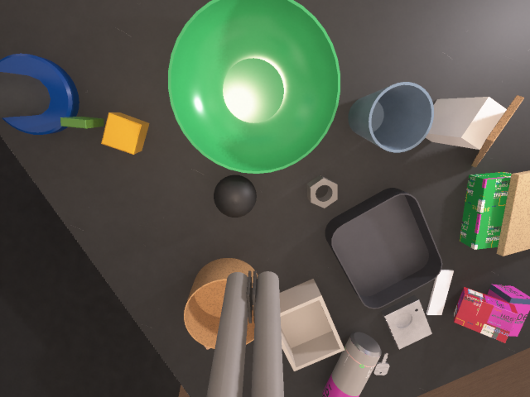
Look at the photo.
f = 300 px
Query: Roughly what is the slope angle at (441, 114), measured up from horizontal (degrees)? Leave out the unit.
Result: 90
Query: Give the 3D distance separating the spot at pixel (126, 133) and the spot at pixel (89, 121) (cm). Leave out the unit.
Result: 4.0
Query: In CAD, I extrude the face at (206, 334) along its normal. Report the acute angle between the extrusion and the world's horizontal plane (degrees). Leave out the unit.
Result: 4
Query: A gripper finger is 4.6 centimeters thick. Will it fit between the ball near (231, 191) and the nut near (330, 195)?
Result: Yes
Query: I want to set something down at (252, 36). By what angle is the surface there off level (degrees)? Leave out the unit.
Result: 29
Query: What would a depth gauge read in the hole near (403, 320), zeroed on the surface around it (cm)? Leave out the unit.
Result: 0.3
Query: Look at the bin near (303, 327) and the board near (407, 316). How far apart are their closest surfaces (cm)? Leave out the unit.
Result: 8.4
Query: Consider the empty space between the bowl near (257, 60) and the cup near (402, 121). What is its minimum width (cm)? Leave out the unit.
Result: 2.9
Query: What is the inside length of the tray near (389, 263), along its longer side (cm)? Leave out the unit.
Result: 15.8
